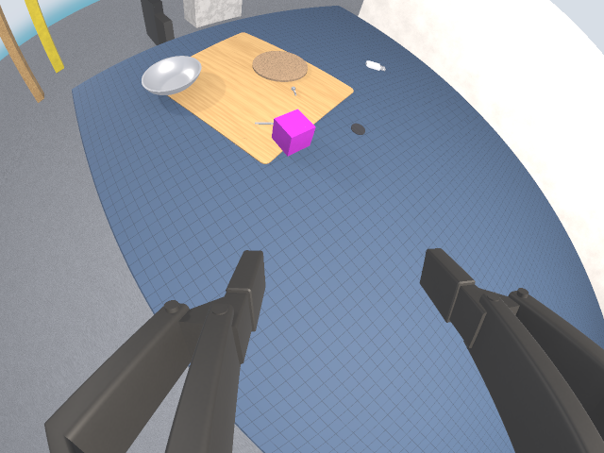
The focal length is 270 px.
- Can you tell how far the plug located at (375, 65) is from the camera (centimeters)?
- It's roughly 46.7 centimeters from the lens.
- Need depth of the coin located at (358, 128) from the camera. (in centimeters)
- Approximately 38.8 centimeters.
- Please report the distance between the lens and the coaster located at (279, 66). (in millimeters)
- 414 millimeters from the camera.
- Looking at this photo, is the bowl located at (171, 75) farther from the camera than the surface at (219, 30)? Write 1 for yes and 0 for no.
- 0
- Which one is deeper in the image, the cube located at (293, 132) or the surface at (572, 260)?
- Farther: the surface at (572, 260)
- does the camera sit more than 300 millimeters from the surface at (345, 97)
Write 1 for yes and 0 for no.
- 1
